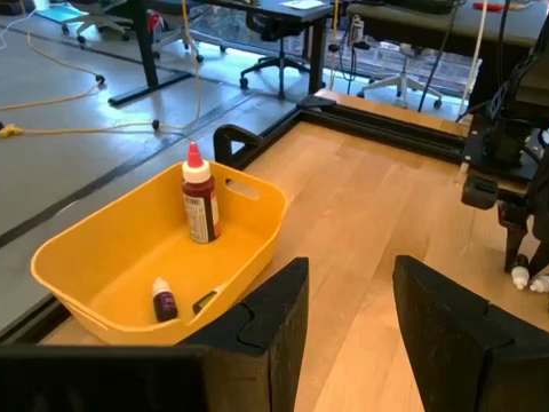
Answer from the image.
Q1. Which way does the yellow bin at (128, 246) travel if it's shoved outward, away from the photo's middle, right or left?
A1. left

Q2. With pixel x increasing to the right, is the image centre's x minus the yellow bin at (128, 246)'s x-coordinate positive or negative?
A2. positive

